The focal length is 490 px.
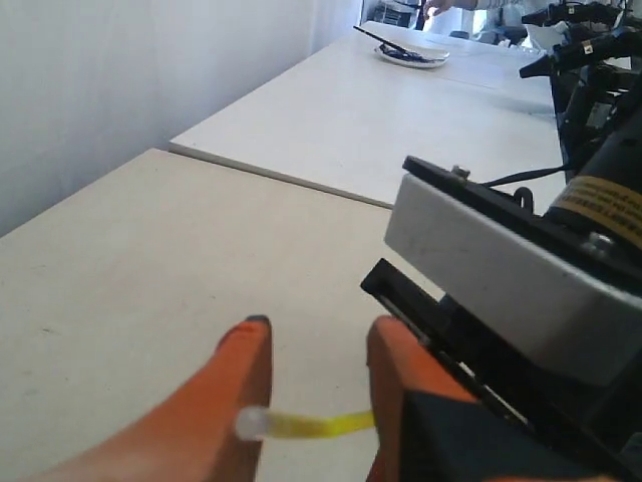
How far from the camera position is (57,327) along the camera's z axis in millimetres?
543

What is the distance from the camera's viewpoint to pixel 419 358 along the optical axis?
0.094 m

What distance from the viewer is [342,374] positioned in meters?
0.523

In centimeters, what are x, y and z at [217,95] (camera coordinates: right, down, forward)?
(-24.0, -28.8, 116.3)

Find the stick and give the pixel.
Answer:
(311,426)

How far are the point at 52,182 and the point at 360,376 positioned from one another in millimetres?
593

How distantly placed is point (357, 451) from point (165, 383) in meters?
0.198

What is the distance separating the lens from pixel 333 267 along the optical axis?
2.202 feet

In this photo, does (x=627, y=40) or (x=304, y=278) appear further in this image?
(x=627, y=40)

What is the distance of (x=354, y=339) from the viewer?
1.851ft

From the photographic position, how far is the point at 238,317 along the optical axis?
579mm

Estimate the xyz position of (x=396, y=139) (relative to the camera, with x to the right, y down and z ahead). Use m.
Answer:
(0.160, -0.165, 1.025)

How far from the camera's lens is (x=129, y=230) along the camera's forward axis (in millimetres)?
703

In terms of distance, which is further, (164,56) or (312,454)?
(164,56)

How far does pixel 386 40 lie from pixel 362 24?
27.4 centimetres

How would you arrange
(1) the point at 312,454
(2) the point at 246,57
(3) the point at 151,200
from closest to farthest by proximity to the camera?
(1) the point at 312,454
(3) the point at 151,200
(2) the point at 246,57

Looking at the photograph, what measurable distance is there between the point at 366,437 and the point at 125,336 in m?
0.276

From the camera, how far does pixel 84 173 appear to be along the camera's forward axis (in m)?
0.856

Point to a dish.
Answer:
(411, 50)
